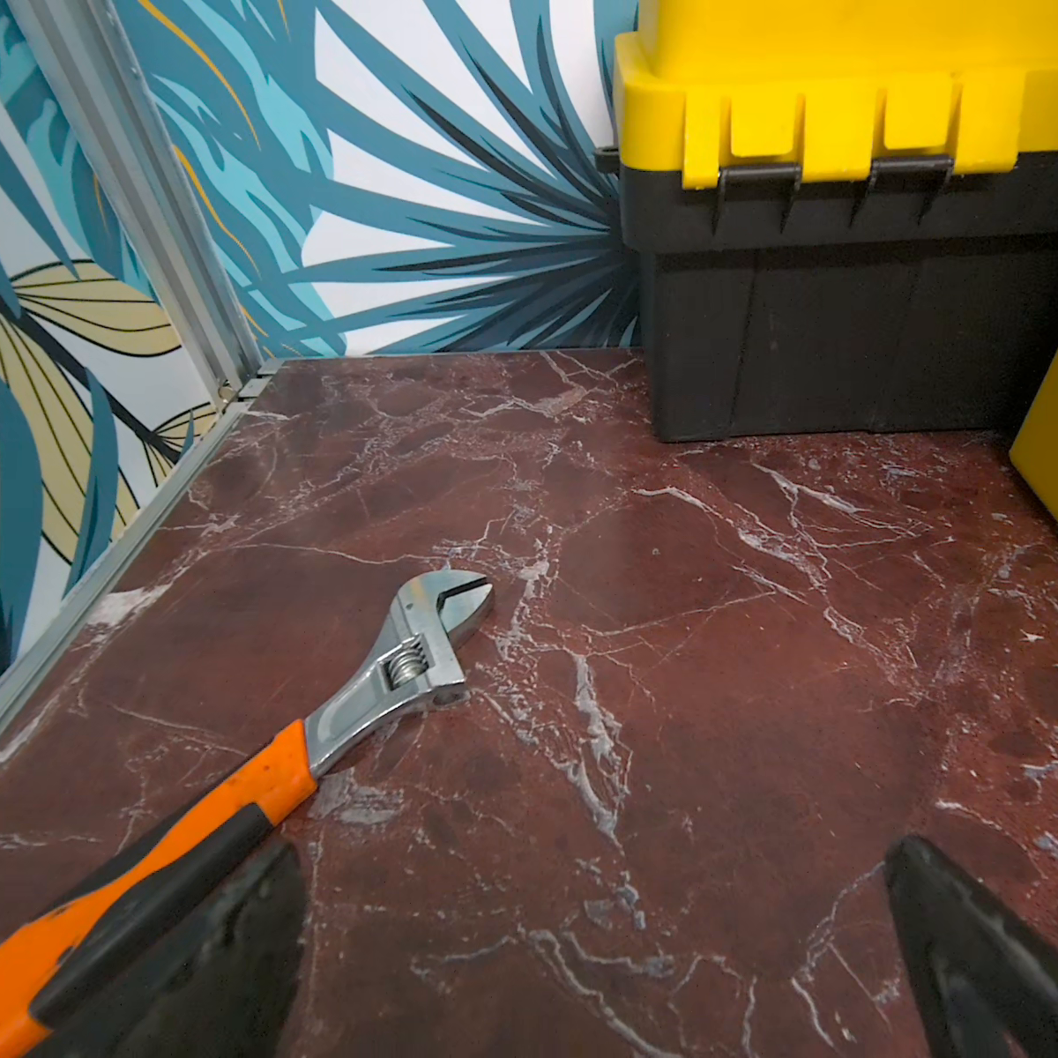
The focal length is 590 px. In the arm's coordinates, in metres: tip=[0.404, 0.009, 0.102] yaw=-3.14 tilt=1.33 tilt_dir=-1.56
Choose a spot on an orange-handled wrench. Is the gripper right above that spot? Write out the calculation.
Orange-handled wrench: pixel (77, 945)
Where the gripper would land: (600, 1017)
Gap right in the picture ≈ -0.141 m
Gap up in the picture ≈ 0.012 m
Picture right, in the arm's axes = (cos(yaw), sin(yaw)) = (cos(-3.14), sin(-3.14)) = (-1.000, -0.002)
Picture up, in the arm's axes = (-sin(yaw), cos(yaw)) = (0.002, -1.000)
Move = gap right × picture right + gap up × picture up = -0.141 × (-1.000, -0.002) + 0.012 × (0.002, -1.000) = (0.141, -0.012) m
Goal = tip + move = (0.404, 0.009) + (0.141, -0.012) = (0.545, -0.003) m
Distance to move = √(0.141² + (-0.012)²) = 0.142 m
Lined up (within 0.02 m)? 0.142 ≥ 0.02, so no
